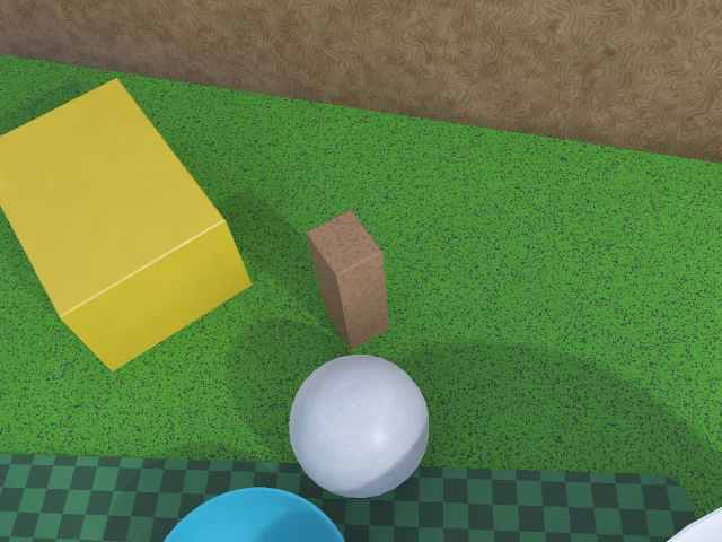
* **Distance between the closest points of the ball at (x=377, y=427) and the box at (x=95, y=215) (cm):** 9 cm
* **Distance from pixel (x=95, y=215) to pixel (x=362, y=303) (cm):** 15 cm
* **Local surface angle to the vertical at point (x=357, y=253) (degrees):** 90 deg
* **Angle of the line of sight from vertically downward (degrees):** 32 deg
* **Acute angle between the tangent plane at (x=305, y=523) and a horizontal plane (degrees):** 60 deg
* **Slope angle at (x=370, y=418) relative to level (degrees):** 21 deg
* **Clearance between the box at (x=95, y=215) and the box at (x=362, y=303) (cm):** 5 cm
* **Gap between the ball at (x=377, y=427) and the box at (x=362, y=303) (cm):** 2 cm
